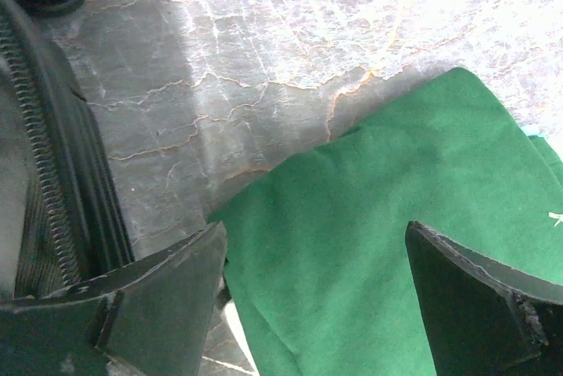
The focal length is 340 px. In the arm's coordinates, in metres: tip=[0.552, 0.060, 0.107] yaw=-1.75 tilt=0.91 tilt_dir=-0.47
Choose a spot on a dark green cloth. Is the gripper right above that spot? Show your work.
Dark green cloth: at (438, 164)
Going straight down, the gripper lands at: (289, 216)
Gap right in the picture: about 0.095 m
Gap up in the picture: about 0.030 m
Picture right, in the arm's axes = (cos(yaw), sin(yaw)) = (cos(-1.75), sin(-1.75)) = (-0.178, -0.984)
Picture up, in the arm's axes = (-sin(yaw), cos(yaw)) = (0.984, -0.178)
Move = gap right * picture right + gap up * picture up = 0.095 * (-0.178, -0.984) + 0.030 * (0.984, -0.178) = (0.013, -0.099) m
Target = tip + move = (0.552, 0.060) + (0.013, -0.099) = (0.565, -0.039) m
Length of the move = sqrt(0.013^2 + (-0.099)^2) = 0.100 m
Lined up (within 0.02 m)? 0.100 >= 0.02, so no
